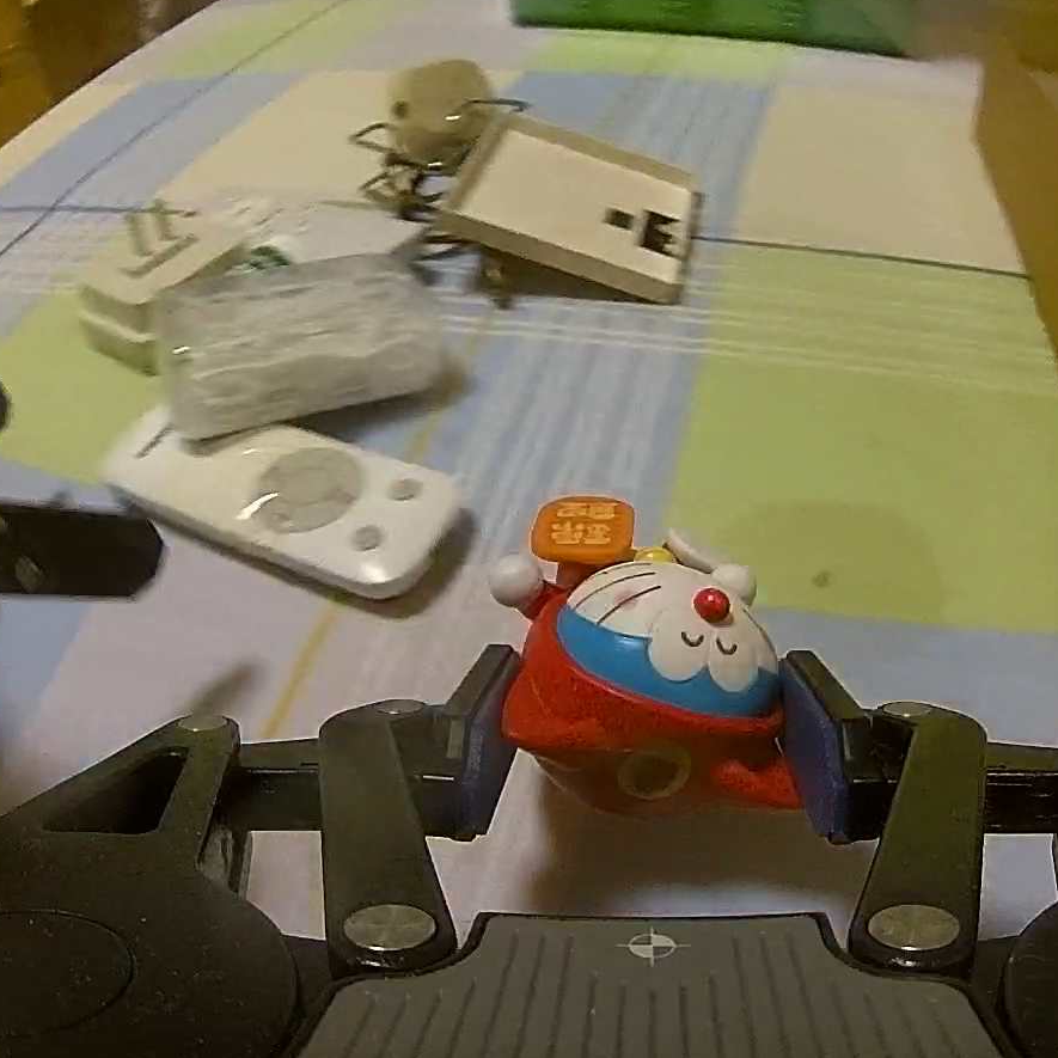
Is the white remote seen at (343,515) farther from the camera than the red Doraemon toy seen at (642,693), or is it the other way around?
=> white remote
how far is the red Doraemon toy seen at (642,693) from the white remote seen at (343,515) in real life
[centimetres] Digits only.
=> 12.4
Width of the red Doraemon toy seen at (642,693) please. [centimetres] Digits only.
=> 3.6
